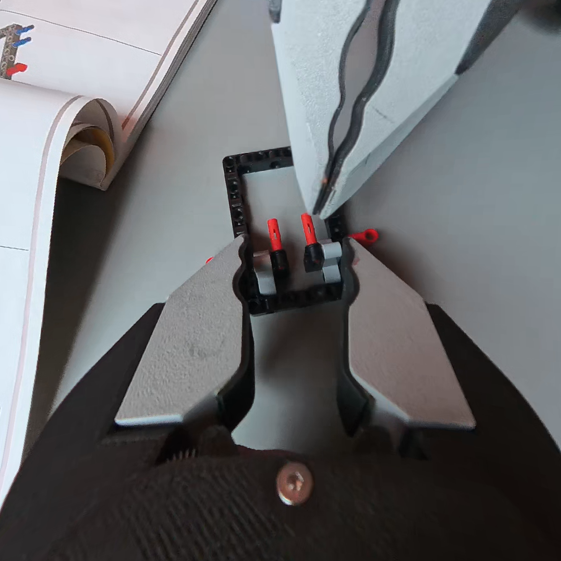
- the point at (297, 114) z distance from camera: 0.10 metres.
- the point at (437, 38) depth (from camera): 0.08 metres.
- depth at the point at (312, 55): 0.09 metres.
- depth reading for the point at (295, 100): 0.10 metres.
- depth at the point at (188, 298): 0.10 metres.
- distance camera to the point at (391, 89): 0.09 metres.
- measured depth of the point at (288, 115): 0.10 metres.
